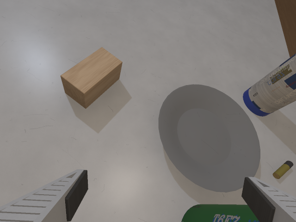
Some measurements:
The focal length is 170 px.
Pixel [219, 52] lies at a distance from the plate at [209, 137] of about 224 millimeters.
Between the plate at [209, 137] and the block at [91, 77], the one that lies farther from the camera is the plate.
From the viewpoint of this photo, the battery at [282, 169] is 277 millimeters away.
